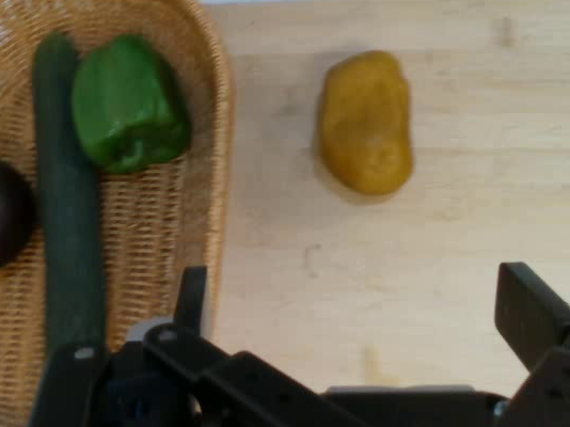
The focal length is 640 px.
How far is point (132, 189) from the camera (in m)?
0.453
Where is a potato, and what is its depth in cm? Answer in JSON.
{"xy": [364, 122], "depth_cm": 38.8}
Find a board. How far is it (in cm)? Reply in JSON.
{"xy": [463, 236], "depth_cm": 39.9}
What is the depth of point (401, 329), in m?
0.389
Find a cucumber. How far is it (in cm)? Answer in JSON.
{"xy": [68, 217], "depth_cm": 40.6}
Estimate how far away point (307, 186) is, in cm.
43.4
